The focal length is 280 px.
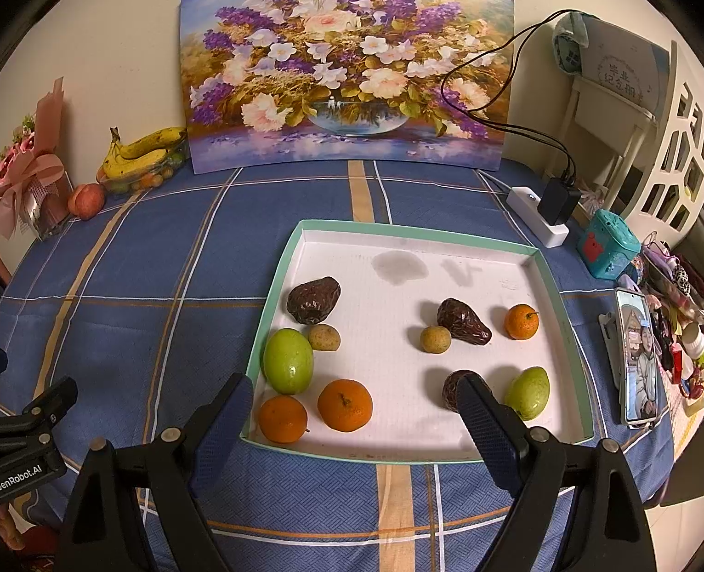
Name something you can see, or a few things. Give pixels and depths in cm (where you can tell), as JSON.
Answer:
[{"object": "power strip", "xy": [537, 216], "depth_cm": 34.7}, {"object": "phone", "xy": [636, 357]}, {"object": "teal box", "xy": [608, 250]}, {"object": "painting", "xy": [345, 76], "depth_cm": 36.7}]

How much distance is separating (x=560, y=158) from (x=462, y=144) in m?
0.297

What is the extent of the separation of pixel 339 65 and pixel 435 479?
1.778ft

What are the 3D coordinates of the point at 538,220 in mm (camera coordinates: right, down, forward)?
(279, -101, 348)

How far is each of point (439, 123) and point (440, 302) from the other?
0.344 meters

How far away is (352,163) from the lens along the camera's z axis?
45.5 centimetres

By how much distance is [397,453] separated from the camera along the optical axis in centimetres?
18.2

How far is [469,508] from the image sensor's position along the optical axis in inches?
5.86

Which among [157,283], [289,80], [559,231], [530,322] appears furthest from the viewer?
[289,80]

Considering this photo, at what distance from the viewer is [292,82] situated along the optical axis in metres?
0.368

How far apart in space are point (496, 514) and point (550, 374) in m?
0.145

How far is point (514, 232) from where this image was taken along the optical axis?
1.163ft

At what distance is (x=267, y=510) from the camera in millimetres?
149

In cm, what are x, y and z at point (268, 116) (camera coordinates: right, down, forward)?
(-14.1, -28.9, 40.1)

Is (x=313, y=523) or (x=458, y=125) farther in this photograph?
(x=458, y=125)

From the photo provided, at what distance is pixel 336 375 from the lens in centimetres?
22.2

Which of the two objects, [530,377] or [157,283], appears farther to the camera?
[157,283]

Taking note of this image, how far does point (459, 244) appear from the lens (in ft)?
0.996
